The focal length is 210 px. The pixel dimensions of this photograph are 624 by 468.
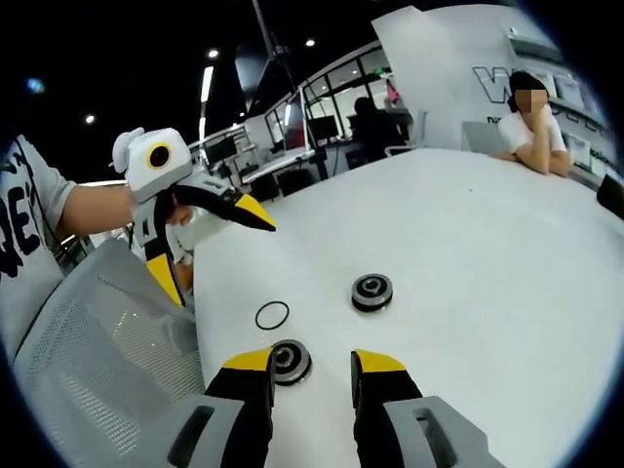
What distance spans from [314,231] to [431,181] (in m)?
0.349

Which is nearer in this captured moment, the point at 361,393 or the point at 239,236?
the point at 361,393

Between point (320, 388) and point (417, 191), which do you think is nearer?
point (320, 388)

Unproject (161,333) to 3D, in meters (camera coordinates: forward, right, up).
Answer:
(0.201, -0.201, -0.113)

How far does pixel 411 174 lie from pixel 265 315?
568 millimetres

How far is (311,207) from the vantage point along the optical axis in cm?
50.5

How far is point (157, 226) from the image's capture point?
160 millimetres

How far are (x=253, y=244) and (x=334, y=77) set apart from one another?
4375mm

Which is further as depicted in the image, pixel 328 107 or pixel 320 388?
pixel 328 107

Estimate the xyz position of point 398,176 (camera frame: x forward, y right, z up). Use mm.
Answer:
(556, 251, 214)

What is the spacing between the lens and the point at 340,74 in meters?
2.947

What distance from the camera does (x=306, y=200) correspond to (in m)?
0.566

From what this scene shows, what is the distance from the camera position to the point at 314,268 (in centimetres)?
28.6

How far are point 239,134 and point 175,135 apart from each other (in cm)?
528.5

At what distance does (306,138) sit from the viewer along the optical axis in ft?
2.015

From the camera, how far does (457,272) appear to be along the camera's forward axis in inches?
7.79

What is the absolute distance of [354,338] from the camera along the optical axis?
0.175 meters
